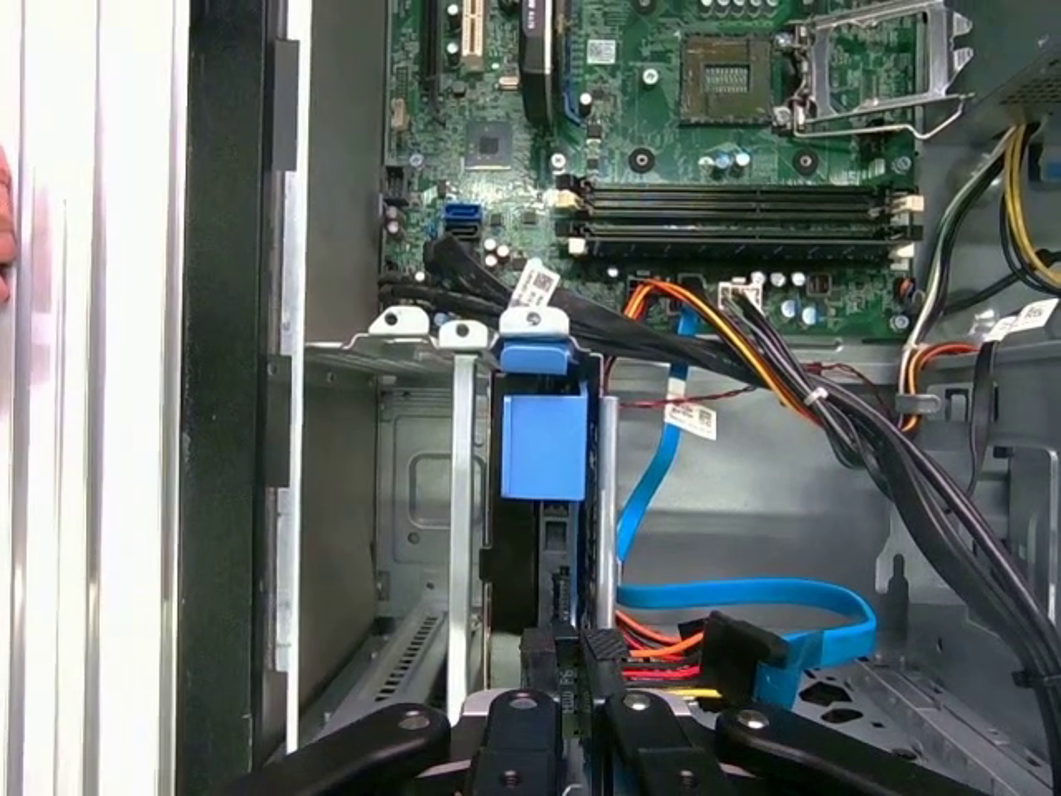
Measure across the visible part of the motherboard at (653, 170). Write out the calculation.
Actual size ≈ 24.3 cm
Opposite edges: (385, 170), (915, 170)
Size in the image = 915 - 385 = 530 px
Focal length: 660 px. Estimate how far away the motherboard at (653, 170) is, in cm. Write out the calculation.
Distance from the camera = focal length * actual size / size in the image = 660 * 24.3 / 530 = 30.3 cm
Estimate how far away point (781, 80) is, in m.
0.301
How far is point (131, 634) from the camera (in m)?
0.334
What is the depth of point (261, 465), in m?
0.155
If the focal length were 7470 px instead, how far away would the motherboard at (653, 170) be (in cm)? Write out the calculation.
Distance from the camera = focal length * actual size / size in the image = 7470 * 24.3 / 530 = 342.5 cm
